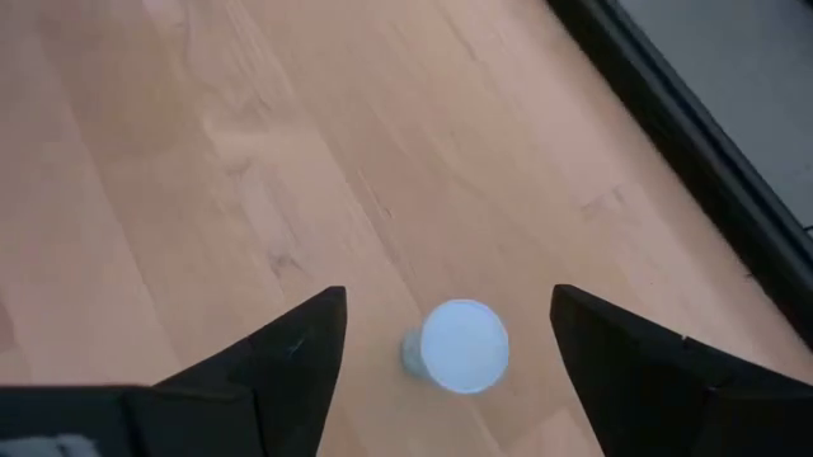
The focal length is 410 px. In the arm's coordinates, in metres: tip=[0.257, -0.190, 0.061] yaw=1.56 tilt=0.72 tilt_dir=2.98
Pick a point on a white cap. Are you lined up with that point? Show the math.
White cap: pixel (464, 345)
Going straight down, the gripper lands at: (446, 300)
Gap right in the picture ≈ 0.004 m
Gap up in the picture ≈ -0.012 m
Picture right, in the arm's axes = (cos(yaw), sin(yaw)) = (cos(1.56), sin(1.56)) = (0.011, 1.000)
Picture up, in the arm's axes = (-sin(yaw), cos(yaw)) = (-1.000, 0.011)
Move = gap right × picture right + gap up × picture up = 0.004 × (0.011, 1.000) + (-0.012) × (-1.000, 0.011) = (0.012, 0.004) m
Goal = tip + move = (0.257, -0.190) + (0.012, 0.004) = (0.269, -0.186) m
Length of the move = √(0.012² + 0.004²) = 0.013 m
Lined up (within 0.02 m)? 0.013 < 0.02, so yes
